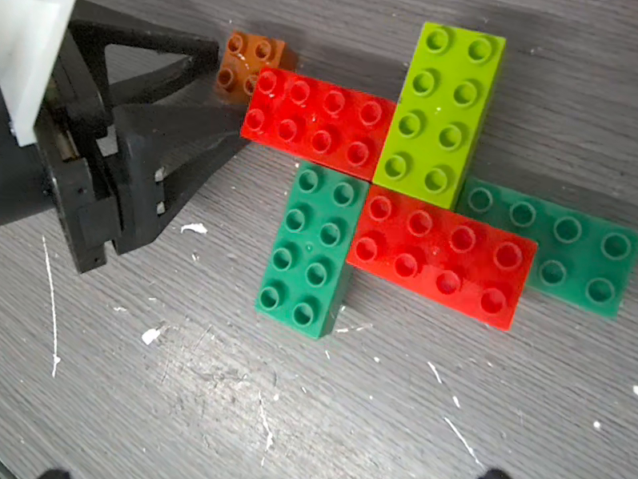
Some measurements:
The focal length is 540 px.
The lime green brick at [446, 98] width? [centimeters] Digits only.
Answer: 3.2
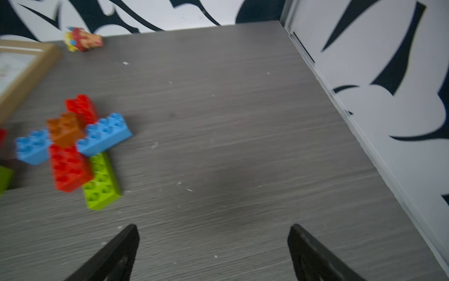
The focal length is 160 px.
The blue brick at [106, 133] width? [centimeters] Digits only.
Answer: 4.0
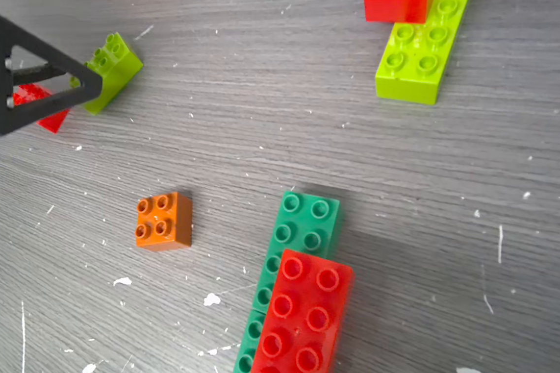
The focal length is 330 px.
The orange-brown square brick at [164, 213] width? [centimeters] Digits only.
Answer: 3.7
